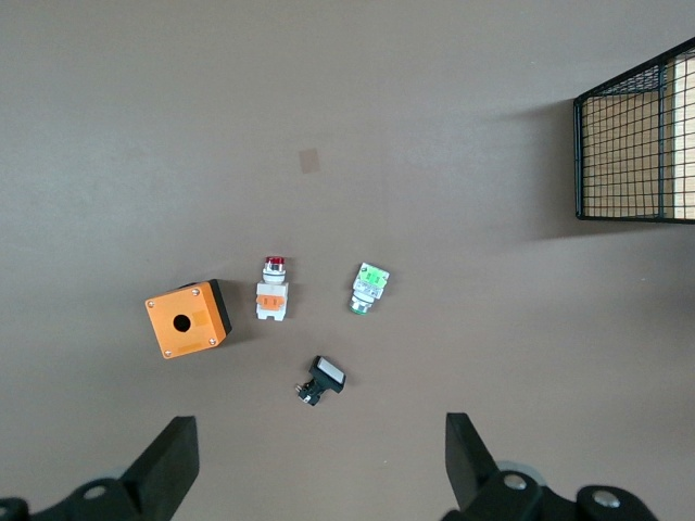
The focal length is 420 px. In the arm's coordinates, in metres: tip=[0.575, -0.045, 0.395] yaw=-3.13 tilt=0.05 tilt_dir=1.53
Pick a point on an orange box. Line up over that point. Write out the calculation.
Orange box: at (189, 317)
Spot straight below the gripper: (344, 269)
Gap right in the picture ≈ -0.187 m
Gap up in the picture ≈ -0.044 m
Picture right, in the arm's axes = (cos(yaw), sin(yaw)) = (cos(-3.13), sin(-3.13)) = (-1.000, -0.012)
Picture up, in the arm's axes = (-sin(yaw), cos(yaw)) = (0.012, -1.000)
Move = gap right * picture right + gap up * picture up = -0.187 * (-1.000, -0.012) + (-0.044) * (0.012, -1.000) = (0.186, 0.046) m
New position = tip + move = (0.575, -0.045) + (0.186, 0.046) = (0.761, 0.001) m
Distance to move = sqrt(0.186^2 + 0.046^2) = 0.192 m
Lined up already (within 0.02 m)? 0.192 >= 0.02, so no
